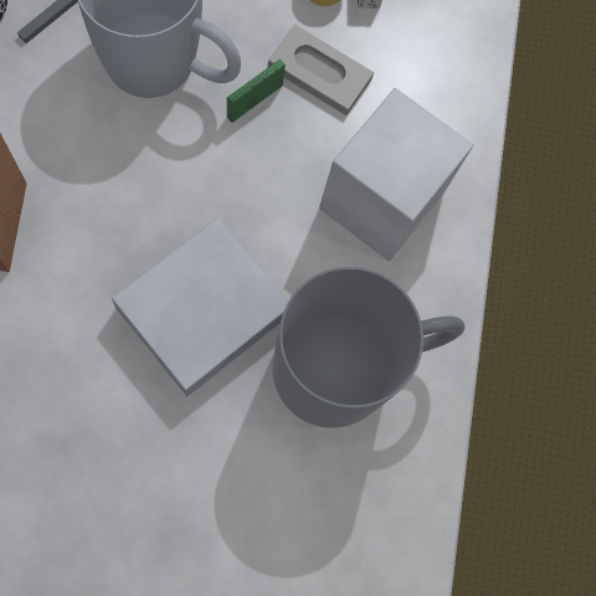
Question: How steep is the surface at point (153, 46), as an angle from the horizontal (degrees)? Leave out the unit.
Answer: 89

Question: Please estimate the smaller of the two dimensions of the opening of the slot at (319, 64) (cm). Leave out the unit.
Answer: 1.9

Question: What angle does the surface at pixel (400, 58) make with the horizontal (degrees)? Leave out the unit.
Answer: 0

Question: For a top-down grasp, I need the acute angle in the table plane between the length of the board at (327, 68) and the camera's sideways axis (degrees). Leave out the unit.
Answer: 33

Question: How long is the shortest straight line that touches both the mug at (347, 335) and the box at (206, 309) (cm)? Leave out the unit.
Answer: 0.7

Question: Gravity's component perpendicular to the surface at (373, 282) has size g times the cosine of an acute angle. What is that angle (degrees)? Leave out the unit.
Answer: 90

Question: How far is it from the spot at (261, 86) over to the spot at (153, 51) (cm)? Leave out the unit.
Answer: 9.9

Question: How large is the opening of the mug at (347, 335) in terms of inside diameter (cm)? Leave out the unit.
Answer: 8.7

